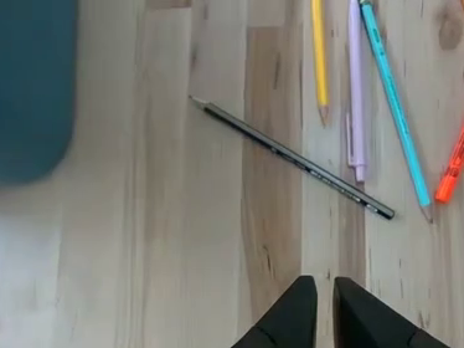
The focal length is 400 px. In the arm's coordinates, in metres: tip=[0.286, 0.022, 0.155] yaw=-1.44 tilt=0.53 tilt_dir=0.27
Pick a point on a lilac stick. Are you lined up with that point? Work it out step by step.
Lilac stick: pixel (355, 93)
Where the gripper would land: (330, 297)
Offset right in the image ~ 0.022 m
Offset up in the image ~ 0.144 m
Image right, in the arm's axes = (cos(yaw), sin(yaw)) = (cos(-1.44), sin(-1.44)) = (0.130, -0.991)
Image up, in the arm's axes = (-sin(yaw), cos(yaw)) = (0.991, 0.130)
Move = offset right * image right + offset up * image up = 0.022 * (0.130, -0.991) + 0.144 * (0.991, 0.130) = (0.146, -0.003) m
Target = tip + move = (0.286, 0.022) + (0.146, -0.003) = (0.432, 0.019) m
Length of the move = sqrt(0.146**2 + (-0.003)**2) = 0.146 m
Lined up (within 0.02 m)? 0.146 >= 0.02, so no
